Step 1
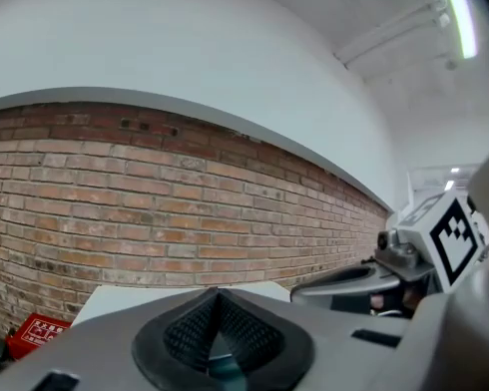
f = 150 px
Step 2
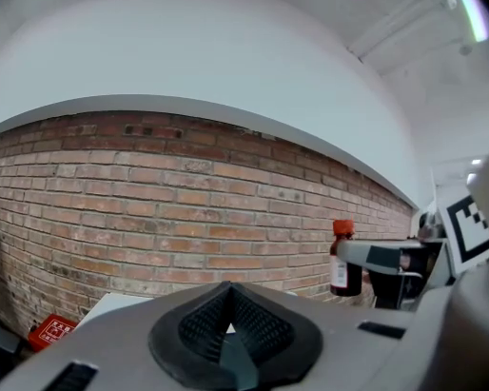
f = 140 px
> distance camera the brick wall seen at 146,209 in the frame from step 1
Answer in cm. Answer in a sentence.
The estimated depth of the brick wall seen at 146,209 in the frame from step 1 from the camera is 46.5 cm.
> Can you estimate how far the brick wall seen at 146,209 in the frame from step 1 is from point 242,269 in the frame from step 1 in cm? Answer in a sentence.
From point 242,269 in the frame from step 1 to the brick wall seen at 146,209 in the frame from step 1 it is 48.6 cm.
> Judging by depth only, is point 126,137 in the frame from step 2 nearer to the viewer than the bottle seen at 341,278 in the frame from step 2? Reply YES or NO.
NO
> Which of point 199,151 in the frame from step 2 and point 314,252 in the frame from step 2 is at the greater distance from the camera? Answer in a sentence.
Comparing how far point 199,151 in the frame from step 2 and point 314,252 in the frame from step 2 are from the camera, the farther is point 314,252 in the frame from step 2.
